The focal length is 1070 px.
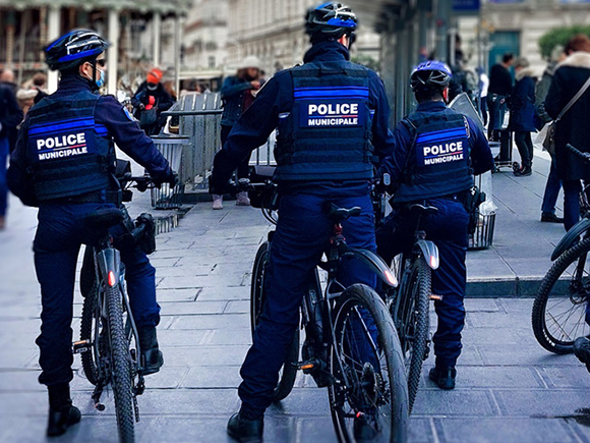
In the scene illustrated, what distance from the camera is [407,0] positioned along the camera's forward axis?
2526 cm

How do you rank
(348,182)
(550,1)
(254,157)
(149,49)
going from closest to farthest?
(348,182), (254,157), (149,49), (550,1)

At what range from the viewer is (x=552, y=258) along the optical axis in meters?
5.78

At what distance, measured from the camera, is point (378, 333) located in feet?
13.6

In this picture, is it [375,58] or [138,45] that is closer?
[138,45]

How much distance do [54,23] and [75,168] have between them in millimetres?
29444

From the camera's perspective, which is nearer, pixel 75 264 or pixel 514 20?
pixel 75 264

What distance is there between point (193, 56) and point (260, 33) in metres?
9.41

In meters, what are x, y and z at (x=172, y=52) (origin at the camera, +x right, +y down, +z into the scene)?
(-0.89, -1.23, 7.92)

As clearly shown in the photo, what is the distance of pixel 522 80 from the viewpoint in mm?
6600

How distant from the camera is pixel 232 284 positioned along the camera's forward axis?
5.69m

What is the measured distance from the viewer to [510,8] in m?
55.5

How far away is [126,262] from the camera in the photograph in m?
4.99

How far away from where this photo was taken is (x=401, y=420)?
4.02m

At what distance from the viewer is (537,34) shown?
55.7 metres

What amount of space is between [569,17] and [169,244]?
2075 inches

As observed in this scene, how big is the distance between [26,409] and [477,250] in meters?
2.66

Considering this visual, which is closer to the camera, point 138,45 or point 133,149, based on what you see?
point 133,149

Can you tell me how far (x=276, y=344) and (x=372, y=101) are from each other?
1142 millimetres

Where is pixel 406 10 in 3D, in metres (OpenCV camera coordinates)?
(2.66, -5.05, 25.58)

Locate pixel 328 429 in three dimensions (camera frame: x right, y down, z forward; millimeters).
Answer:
(152, 952, 4936)

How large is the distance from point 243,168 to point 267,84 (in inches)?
18.9

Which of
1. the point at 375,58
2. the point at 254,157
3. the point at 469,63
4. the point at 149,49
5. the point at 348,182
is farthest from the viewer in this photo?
the point at 469,63
